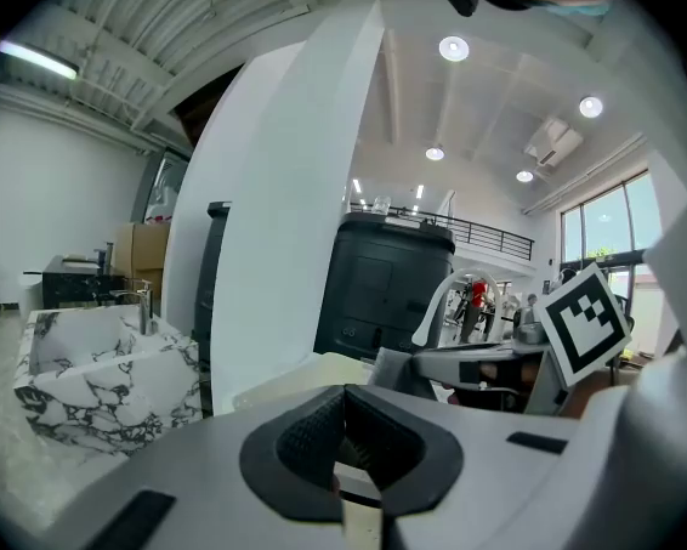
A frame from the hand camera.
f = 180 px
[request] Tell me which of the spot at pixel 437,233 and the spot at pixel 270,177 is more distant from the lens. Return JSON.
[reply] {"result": "spot at pixel 437,233"}
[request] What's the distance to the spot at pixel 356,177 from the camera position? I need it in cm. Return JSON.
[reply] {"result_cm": 572.9}
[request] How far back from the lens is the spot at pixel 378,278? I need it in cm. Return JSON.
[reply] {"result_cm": 71.5}
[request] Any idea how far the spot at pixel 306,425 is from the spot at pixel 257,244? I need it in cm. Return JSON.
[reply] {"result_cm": 41.1}
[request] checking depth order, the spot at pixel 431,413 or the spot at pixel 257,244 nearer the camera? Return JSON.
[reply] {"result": "spot at pixel 431,413"}
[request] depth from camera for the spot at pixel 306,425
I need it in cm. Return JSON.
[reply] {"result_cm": 6.2}
